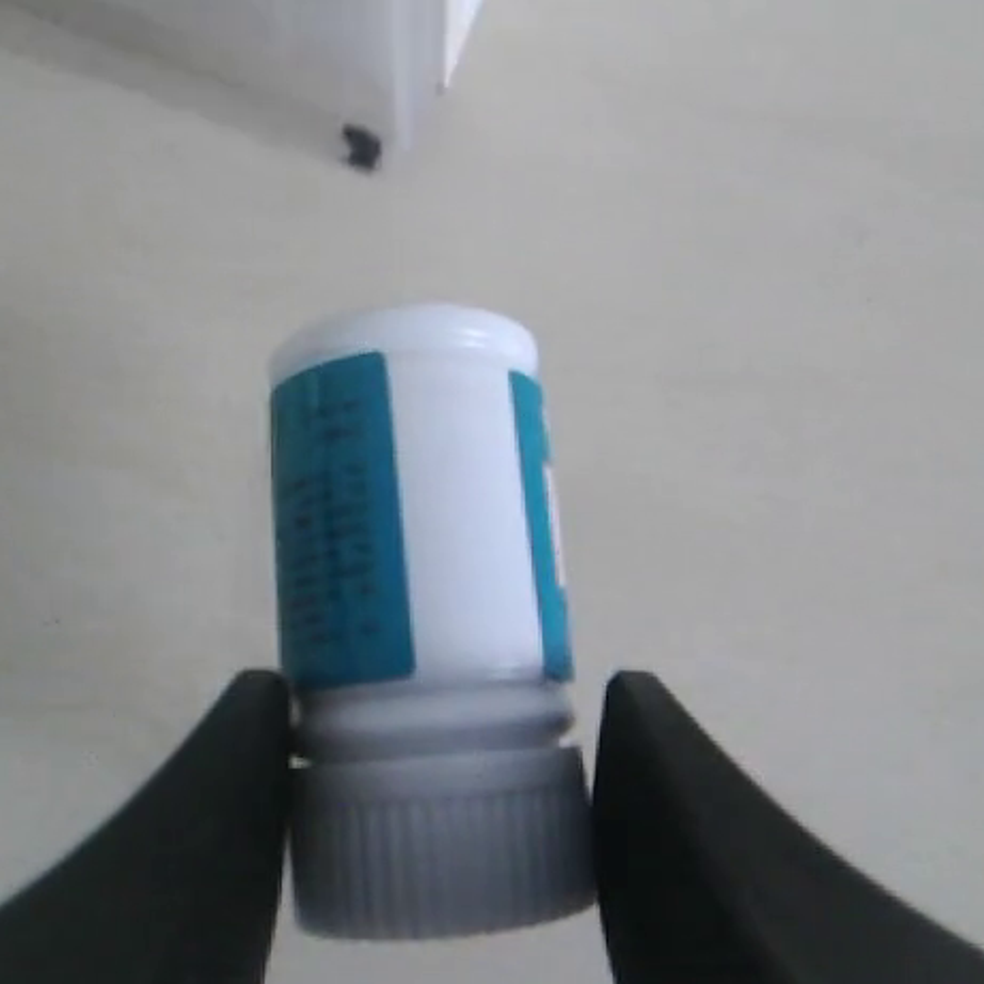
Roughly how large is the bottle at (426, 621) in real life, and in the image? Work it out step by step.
Actual size ≈ 6.4 cm
Edges: (407, 308), (446, 935)
Size in pixels = √((446 - 407)² + (935 - 308)²) = 628 px
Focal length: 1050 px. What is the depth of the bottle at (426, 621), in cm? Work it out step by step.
Distance = focal length × actual size / size in pixels = 1050 × 6.4 / 628 = 10.7 cm
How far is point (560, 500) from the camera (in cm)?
19.3
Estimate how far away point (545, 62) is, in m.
0.22
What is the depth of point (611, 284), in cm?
20.4
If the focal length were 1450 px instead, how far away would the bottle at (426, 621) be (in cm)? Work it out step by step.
Distance = focal length × actual size / size in pixels = 1450 × 6.4 / 628 = 14.8 cm
